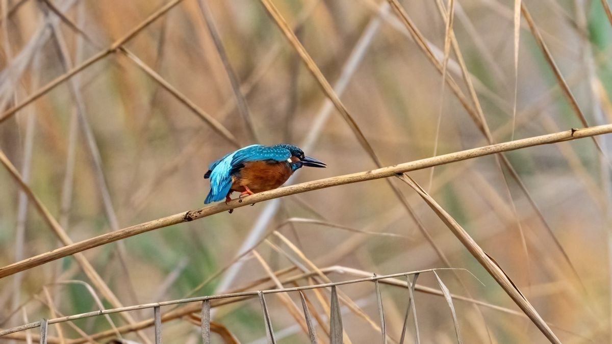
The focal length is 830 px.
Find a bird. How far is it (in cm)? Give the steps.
Pixel: (255, 170)
Edge pixels: (211, 182), (324, 163)
Apparent size = √((324 − 211)² + (182 − 163)²) = 115 px
Physical size ≈ 14.5 cm
Distance = focal length × physical size / apparent size = 830 × 14.5 / 115 = 104.7 cm
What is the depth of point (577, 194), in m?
1.570
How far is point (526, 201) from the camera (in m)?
1.566
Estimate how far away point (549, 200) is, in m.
1.555
